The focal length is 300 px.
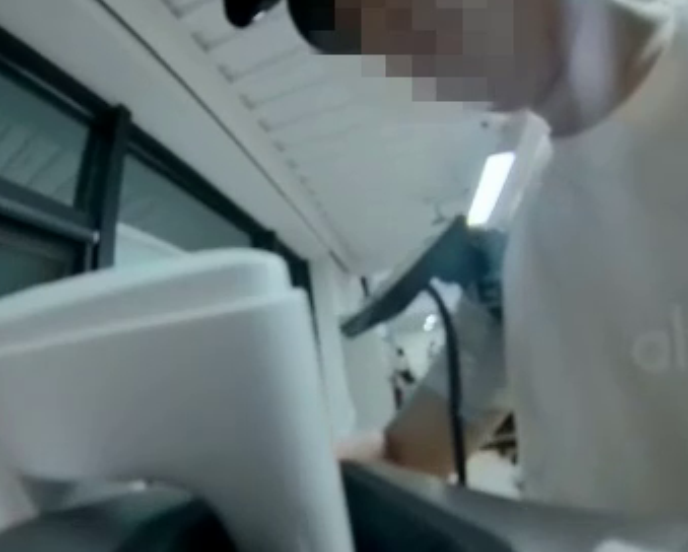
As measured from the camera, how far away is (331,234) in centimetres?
363.1

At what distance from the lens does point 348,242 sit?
4.062 m

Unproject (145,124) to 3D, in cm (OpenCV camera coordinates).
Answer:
(-102.4, -83.8, 135.4)

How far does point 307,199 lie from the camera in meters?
2.852

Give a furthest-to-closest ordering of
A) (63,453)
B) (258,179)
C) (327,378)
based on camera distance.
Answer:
(327,378), (258,179), (63,453)

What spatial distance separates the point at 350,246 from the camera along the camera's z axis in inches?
164.51

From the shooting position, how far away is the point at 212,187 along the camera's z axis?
2.003 m

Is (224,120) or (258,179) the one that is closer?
(224,120)

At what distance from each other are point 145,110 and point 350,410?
3180 millimetres

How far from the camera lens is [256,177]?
6.853ft

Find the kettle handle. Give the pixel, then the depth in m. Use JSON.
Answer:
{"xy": [270, 423], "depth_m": 0.055}

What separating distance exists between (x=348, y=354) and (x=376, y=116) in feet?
7.746

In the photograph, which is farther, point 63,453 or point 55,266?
point 55,266

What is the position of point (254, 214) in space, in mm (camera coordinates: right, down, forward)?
(-745, -536, 2501)

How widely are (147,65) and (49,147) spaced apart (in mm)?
563

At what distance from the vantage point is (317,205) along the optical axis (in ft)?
10.180

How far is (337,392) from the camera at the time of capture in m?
3.204

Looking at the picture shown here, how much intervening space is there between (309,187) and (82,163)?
1.921 metres
